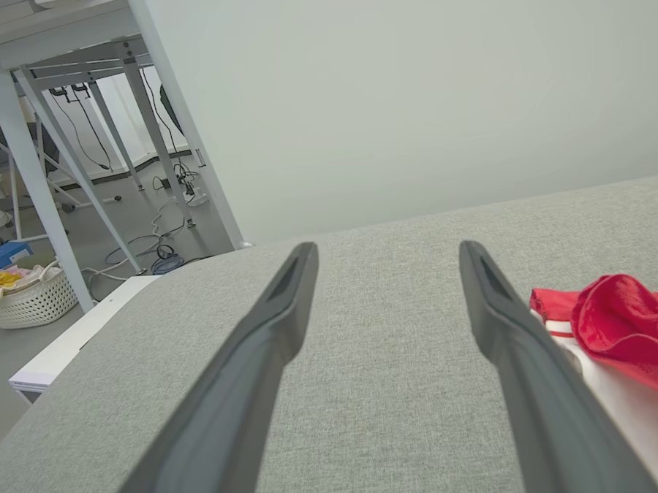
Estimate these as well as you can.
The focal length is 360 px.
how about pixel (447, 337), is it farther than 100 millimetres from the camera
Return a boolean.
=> true
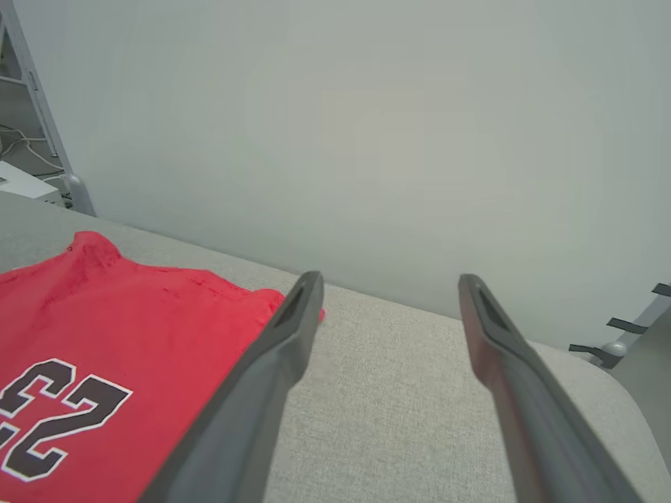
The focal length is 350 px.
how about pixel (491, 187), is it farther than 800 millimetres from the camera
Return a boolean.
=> false
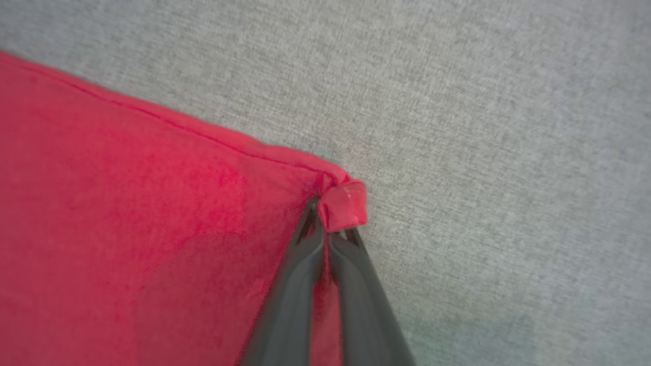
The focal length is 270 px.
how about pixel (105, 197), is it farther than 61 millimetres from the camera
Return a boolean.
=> true
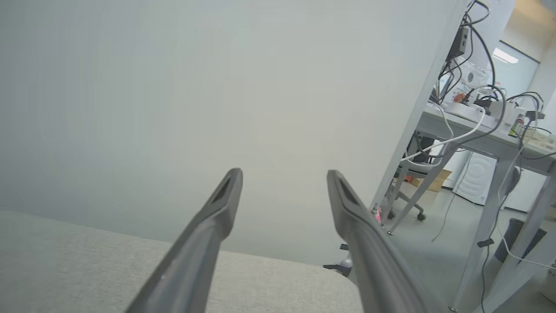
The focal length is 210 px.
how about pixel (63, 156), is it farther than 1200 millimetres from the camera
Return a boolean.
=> false
